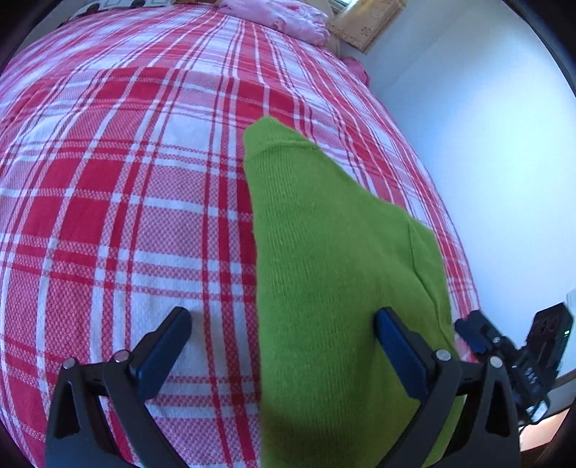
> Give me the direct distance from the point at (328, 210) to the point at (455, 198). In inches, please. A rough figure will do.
Just about 57 in.
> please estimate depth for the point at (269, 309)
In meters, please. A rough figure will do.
It's 0.09 m away.
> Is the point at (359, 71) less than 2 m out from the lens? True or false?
True.
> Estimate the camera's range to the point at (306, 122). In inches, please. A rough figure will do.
Looks like 10 in.
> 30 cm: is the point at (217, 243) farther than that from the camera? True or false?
False.
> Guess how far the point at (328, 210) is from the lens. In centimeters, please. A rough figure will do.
Approximately 12 cm.
